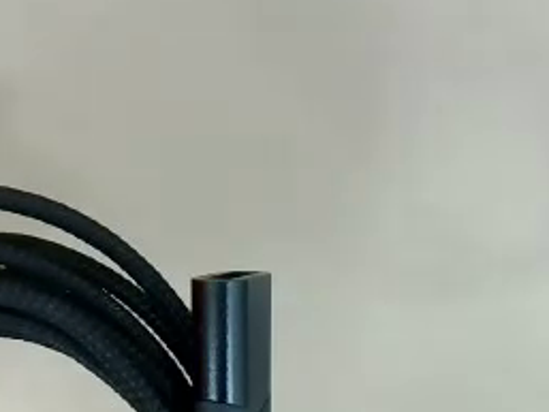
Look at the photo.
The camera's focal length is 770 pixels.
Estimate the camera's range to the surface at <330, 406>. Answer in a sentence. The estimated depth of the surface at <330, 406> from the camera is 14.4 in.
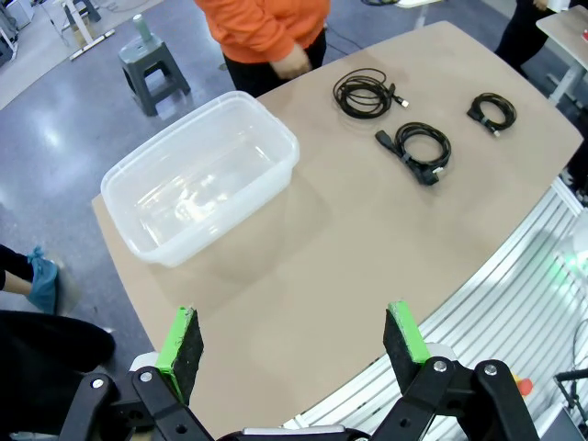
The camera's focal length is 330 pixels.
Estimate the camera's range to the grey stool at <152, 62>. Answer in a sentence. The estimated depth of the grey stool at <152, 62> from the camera is 66.0 in.
